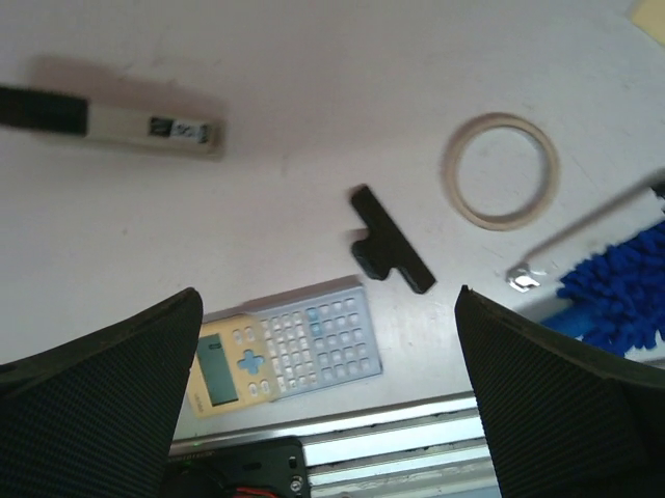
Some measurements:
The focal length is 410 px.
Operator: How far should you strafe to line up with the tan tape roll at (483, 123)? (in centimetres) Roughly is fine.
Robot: Roughly 12cm right for the tan tape roll at (483, 123).
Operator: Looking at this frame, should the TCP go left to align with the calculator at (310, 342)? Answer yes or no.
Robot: Yes
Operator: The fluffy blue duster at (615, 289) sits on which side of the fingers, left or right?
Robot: I'm going with right.
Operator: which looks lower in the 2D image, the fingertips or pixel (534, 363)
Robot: Pixel (534, 363) is lower in the 2D image.
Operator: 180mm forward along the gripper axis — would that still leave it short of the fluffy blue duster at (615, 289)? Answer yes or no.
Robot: No
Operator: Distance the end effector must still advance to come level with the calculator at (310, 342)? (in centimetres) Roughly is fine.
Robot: Around 7cm to go.
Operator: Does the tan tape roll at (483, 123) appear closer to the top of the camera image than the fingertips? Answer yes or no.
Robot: Yes.
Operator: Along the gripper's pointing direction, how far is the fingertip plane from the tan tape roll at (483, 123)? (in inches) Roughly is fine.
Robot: 8in in the pointing direction.
